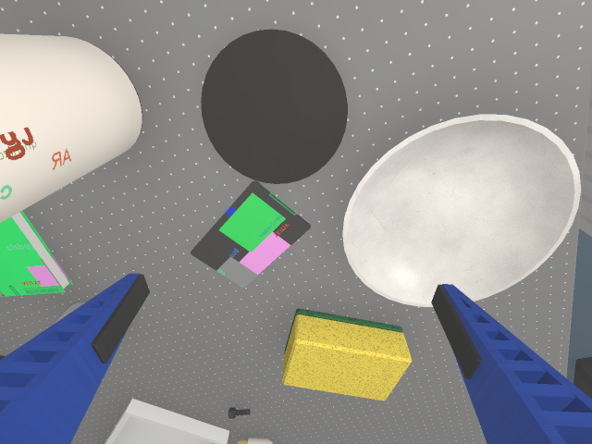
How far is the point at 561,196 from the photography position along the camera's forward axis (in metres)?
0.172

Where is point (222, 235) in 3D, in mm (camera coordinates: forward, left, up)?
(223, 56, -10)

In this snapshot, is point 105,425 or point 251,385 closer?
point 251,385

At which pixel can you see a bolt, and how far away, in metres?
(237,412), 0.346 metres

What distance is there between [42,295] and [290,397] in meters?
0.272

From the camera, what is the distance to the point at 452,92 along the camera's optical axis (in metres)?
0.166

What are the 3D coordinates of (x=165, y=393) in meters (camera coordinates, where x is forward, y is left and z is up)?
(0.345, 0.154, -0.202)

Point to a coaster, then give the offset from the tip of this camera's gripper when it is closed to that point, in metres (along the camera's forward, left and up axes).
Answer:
(274, 106), offset (0.069, 0.010, 0.090)

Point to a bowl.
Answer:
(462, 209)

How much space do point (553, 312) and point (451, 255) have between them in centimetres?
11.9

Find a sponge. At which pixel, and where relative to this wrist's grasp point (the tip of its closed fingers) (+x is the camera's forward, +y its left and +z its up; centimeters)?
[344,355], offset (13.5, -4.2, -8.5)

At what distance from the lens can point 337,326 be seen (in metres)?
0.251

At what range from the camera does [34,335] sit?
299 millimetres

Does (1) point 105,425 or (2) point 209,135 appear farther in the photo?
(1) point 105,425

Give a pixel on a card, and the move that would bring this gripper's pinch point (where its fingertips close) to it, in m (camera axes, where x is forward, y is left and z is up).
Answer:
[250,235], offset (0.120, 0.032, 0.013)

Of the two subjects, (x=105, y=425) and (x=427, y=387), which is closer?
(x=427, y=387)

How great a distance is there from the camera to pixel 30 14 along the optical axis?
156 millimetres

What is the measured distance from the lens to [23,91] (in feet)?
0.346

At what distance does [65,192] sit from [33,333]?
0.188 m

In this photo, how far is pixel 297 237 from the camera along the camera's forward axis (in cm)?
22.0

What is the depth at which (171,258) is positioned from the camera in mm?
238

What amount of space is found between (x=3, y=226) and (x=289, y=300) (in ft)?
0.735
